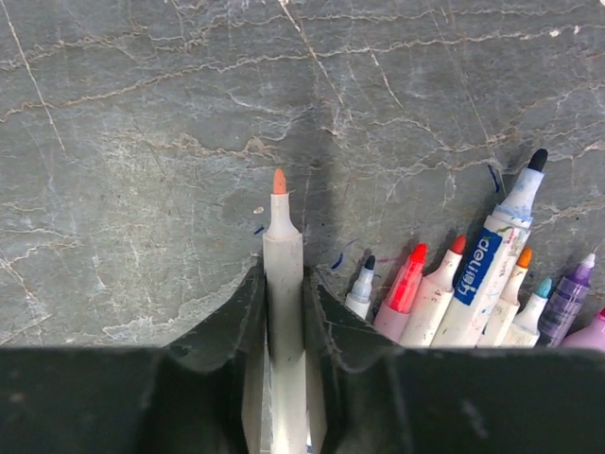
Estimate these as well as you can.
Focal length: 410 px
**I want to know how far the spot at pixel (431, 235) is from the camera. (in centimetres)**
Depth: 15.3 cm.

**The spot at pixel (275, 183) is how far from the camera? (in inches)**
Looks like 5.5 in.

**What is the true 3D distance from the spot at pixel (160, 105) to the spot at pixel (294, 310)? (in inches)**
It comes to 3.2 in.

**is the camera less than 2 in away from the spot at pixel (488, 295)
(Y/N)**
N

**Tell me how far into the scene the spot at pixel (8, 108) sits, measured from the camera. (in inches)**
The spot at pixel (8, 108) sits about 5.1 in away.

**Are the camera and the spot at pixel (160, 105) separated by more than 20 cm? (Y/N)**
N

